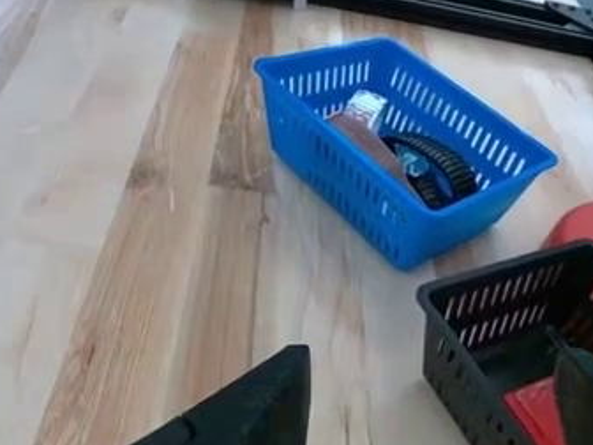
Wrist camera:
Q1. how far the black tray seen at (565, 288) from gripper fingers
Options: 14.2 cm | 20.8 cm
A1. 20.8 cm

